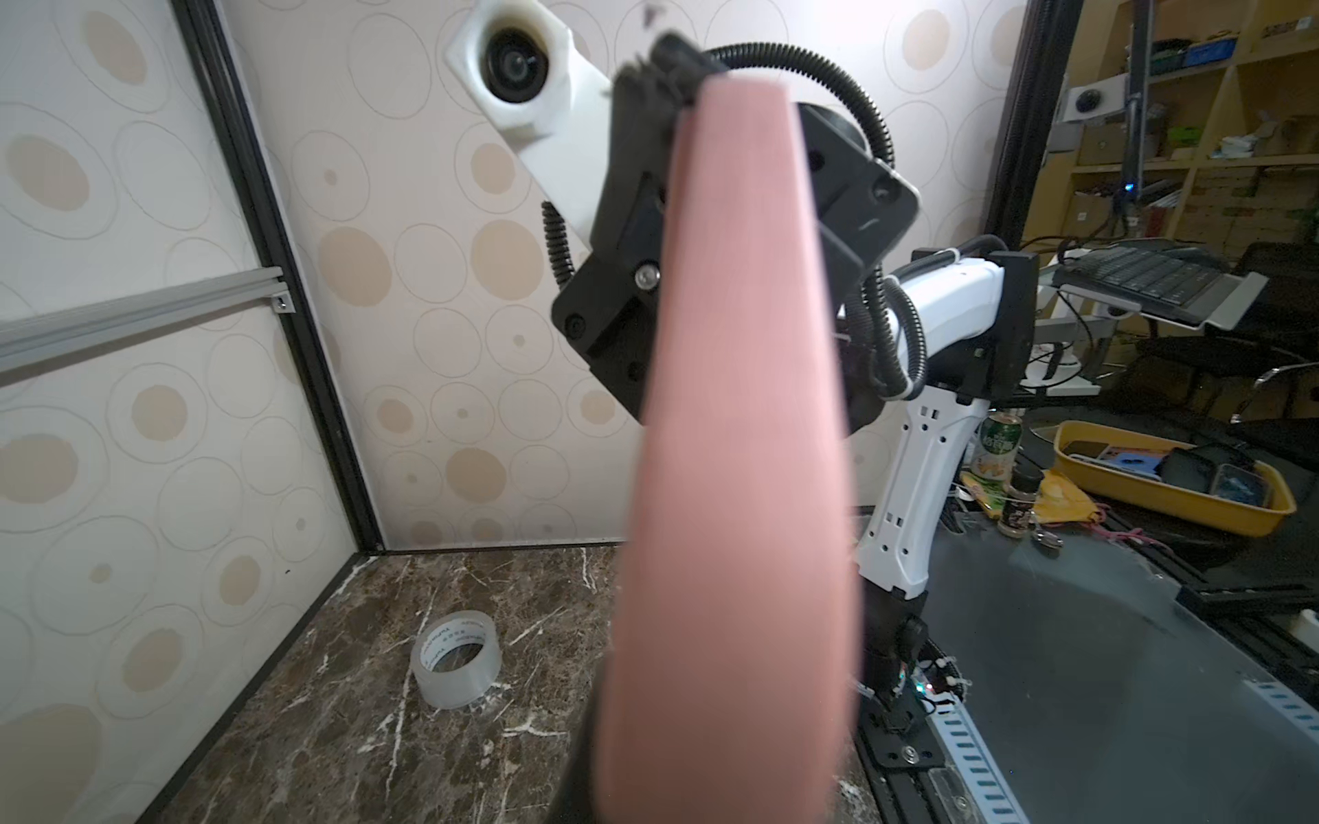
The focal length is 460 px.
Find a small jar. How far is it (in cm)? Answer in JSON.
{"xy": [1023, 490], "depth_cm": 72.7}
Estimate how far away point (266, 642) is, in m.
0.629
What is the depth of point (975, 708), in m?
0.513
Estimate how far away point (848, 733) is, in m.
0.492
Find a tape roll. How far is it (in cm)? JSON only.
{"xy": [442, 693], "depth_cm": 8.6}
